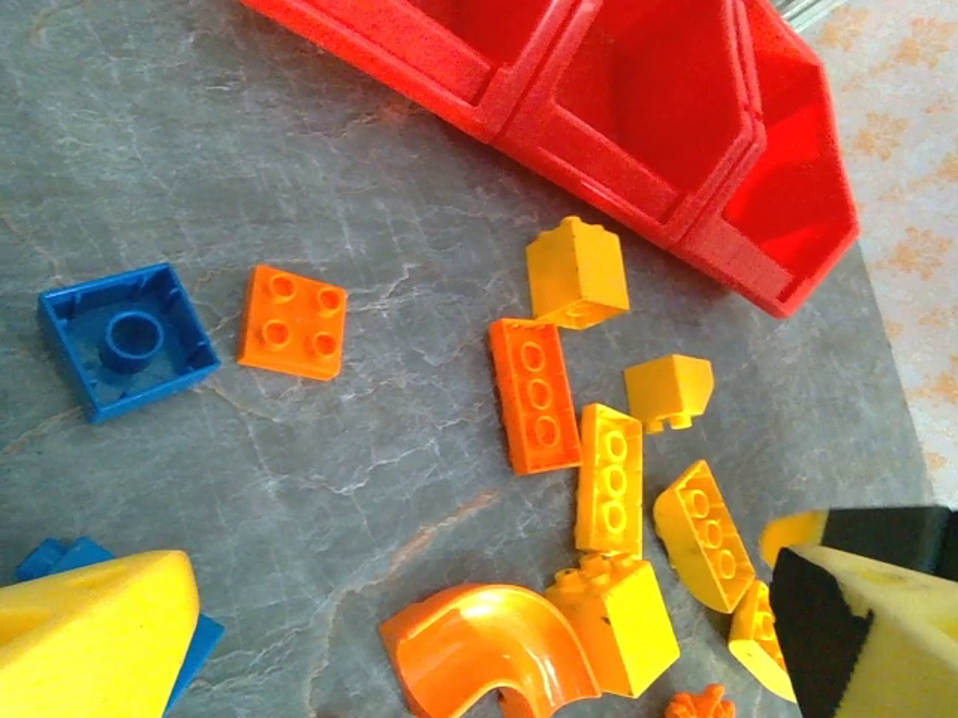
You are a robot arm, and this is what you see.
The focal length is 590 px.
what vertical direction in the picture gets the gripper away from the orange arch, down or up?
Up
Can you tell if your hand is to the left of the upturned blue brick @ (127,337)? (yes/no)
No
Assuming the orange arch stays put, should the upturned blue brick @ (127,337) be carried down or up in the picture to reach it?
Down
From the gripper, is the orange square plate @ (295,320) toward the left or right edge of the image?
Left
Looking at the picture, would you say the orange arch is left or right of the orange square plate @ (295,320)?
Right
